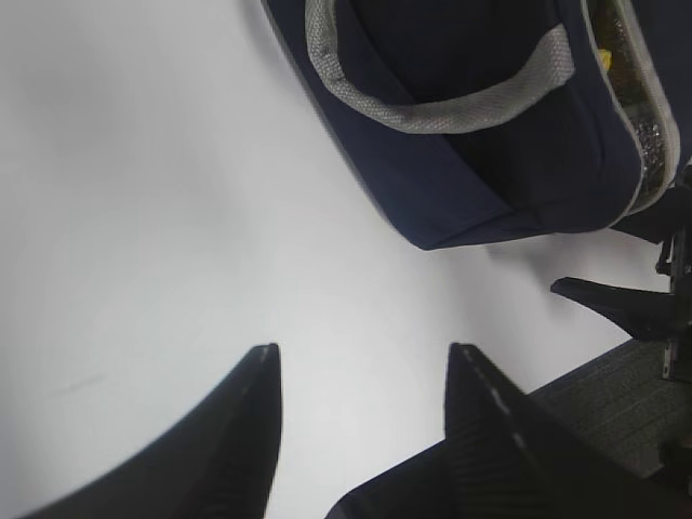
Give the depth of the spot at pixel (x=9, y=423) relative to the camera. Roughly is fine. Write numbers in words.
thirty-six centimetres
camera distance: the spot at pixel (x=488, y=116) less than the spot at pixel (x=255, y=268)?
yes
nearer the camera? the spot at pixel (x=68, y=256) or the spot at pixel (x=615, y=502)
the spot at pixel (x=615, y=502)
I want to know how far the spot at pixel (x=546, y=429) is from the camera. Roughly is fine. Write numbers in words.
eight centimetres
